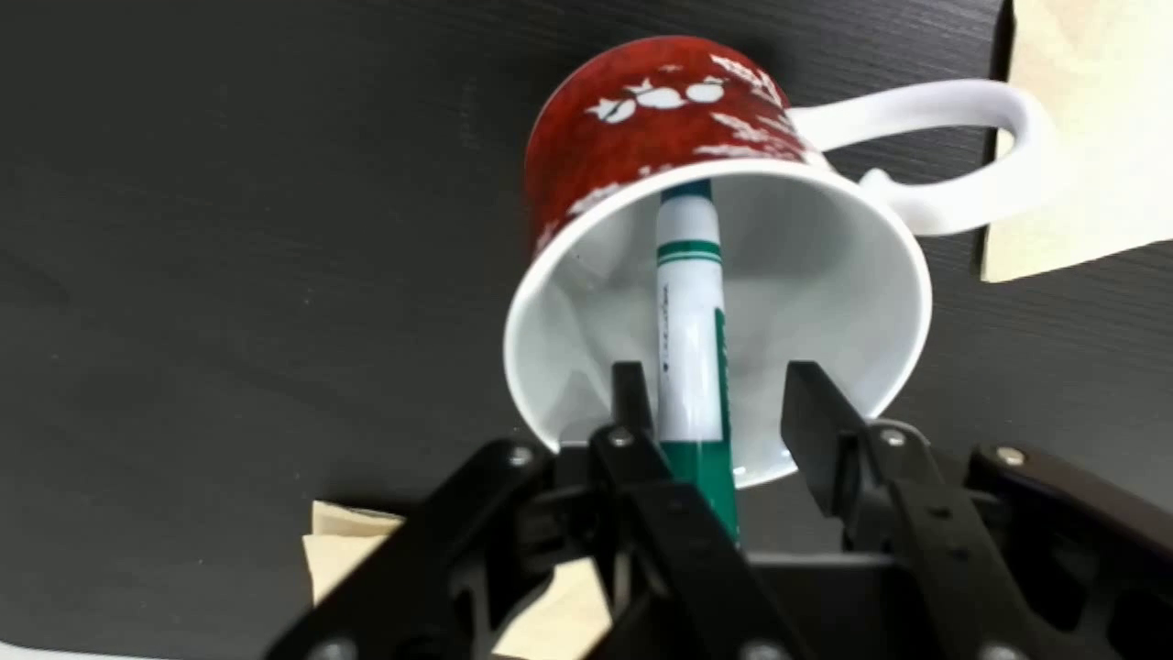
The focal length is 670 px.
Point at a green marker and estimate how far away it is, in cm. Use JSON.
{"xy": [688, 348], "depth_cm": 16.9}
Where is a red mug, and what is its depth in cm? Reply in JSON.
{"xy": [655, 101], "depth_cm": 16.6}
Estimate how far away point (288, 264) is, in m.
0.239
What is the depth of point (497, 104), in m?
0.209
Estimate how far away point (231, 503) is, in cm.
31.5
